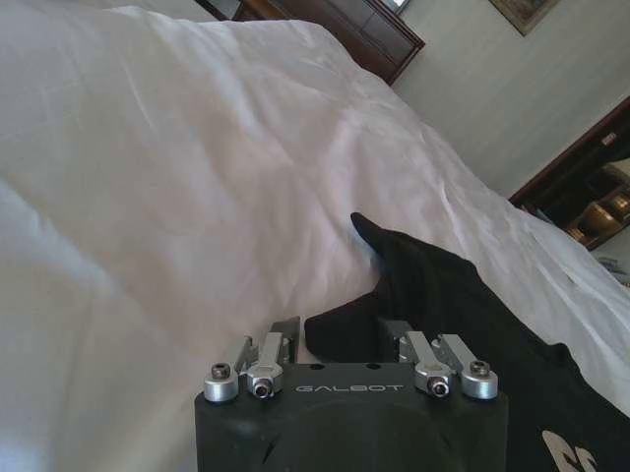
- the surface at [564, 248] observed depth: 122.6 cm.
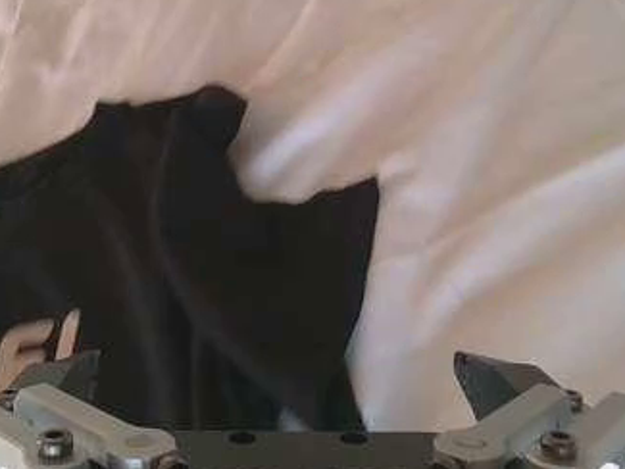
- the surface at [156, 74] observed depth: 59.4 cm.
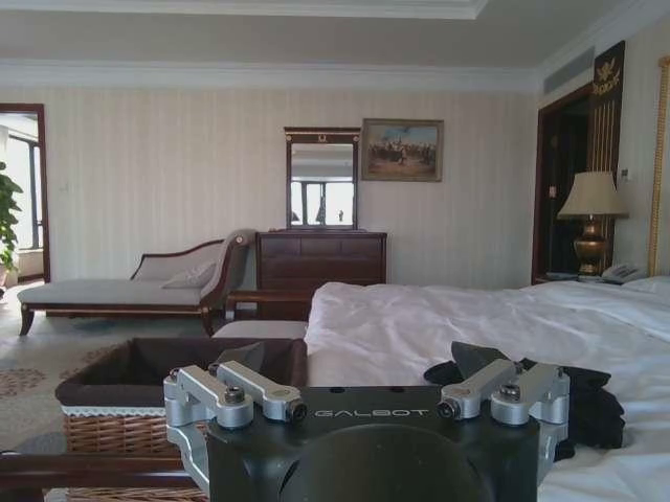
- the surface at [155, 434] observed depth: 68.8 cm.
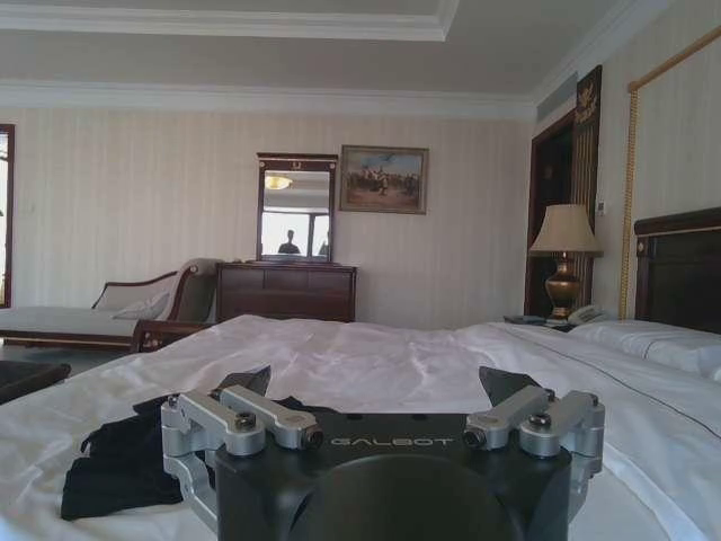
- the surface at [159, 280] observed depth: 390.9 cm.
